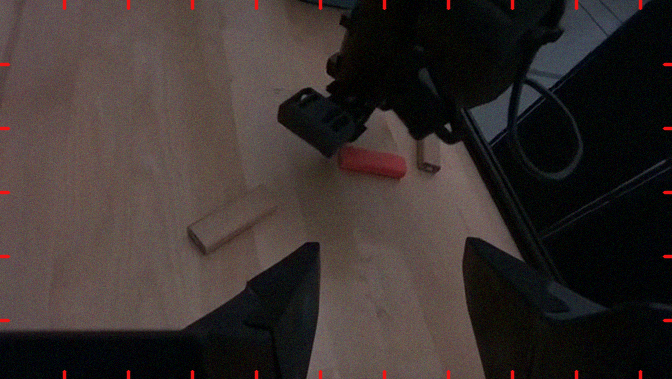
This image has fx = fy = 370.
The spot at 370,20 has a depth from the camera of 10.5 inches.
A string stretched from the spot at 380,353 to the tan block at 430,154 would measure 9.4 inches.
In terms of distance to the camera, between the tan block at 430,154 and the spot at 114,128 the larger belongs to the tan block at 430,154.
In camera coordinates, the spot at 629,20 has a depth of 47.4 inches.
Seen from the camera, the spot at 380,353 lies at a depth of 11.7 inches.
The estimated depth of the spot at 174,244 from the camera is 11.3 inches.
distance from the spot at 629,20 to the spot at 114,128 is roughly 61.6 inches
